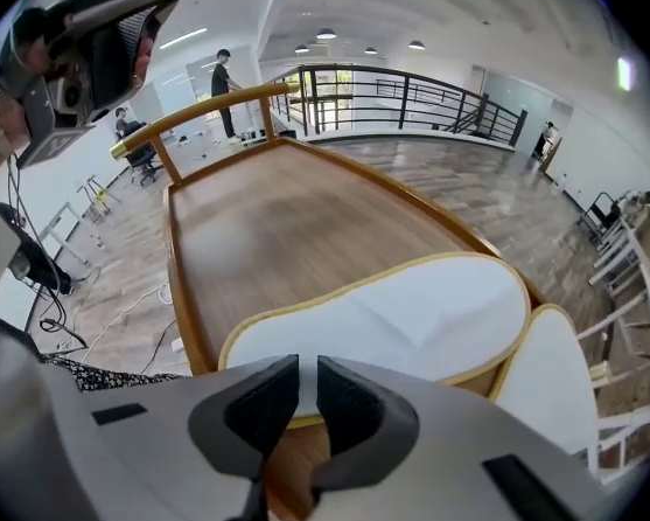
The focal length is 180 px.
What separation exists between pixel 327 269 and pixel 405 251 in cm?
8.4

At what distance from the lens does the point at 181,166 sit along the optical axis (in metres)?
2.37

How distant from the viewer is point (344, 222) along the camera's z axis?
0.20 metres

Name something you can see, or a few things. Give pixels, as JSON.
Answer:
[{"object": "slipper", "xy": [409, 314]}]

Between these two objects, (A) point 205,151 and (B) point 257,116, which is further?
(A) point 205,151

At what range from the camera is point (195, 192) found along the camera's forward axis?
26.2 cm

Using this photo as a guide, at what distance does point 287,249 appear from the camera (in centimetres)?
17.8

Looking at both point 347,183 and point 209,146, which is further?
point 209,146

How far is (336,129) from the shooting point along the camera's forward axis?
238.6 centimetres

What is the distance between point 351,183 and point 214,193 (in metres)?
0.22

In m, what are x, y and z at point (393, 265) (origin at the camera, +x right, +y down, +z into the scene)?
(0.067, 0.005, 0.166)

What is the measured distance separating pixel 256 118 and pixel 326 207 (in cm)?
307.5

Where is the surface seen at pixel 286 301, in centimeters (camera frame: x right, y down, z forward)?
(-3.2, 3.5, 14.2)

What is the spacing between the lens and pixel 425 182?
61.37 inches

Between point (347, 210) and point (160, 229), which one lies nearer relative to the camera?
point (347, 210)

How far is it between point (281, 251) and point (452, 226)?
0.656 ft

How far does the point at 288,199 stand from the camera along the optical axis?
0.23 meters

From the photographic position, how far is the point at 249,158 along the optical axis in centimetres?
33.4
